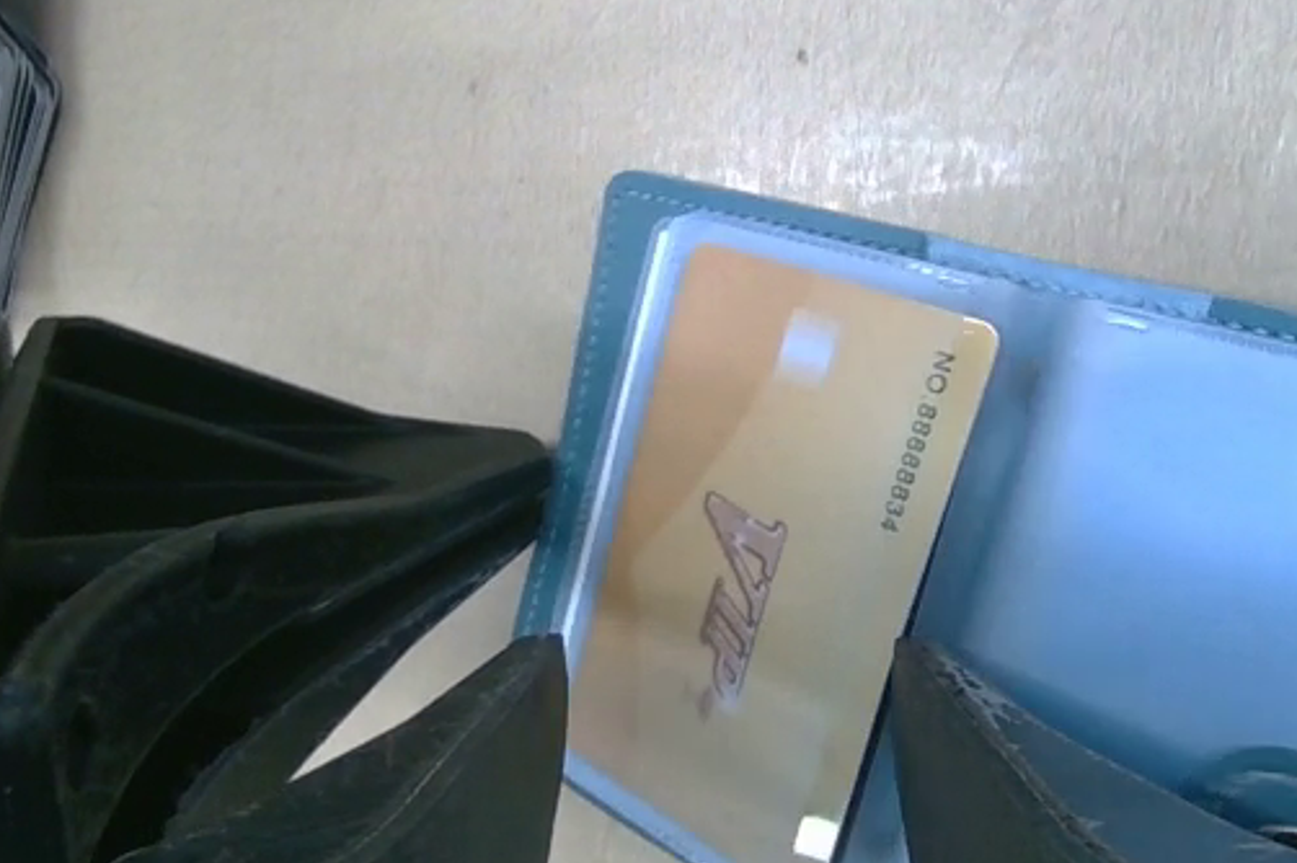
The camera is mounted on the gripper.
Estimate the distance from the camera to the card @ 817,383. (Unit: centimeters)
15.9 cm, roughly.

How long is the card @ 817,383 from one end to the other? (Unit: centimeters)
Looks like 8.9 cm.

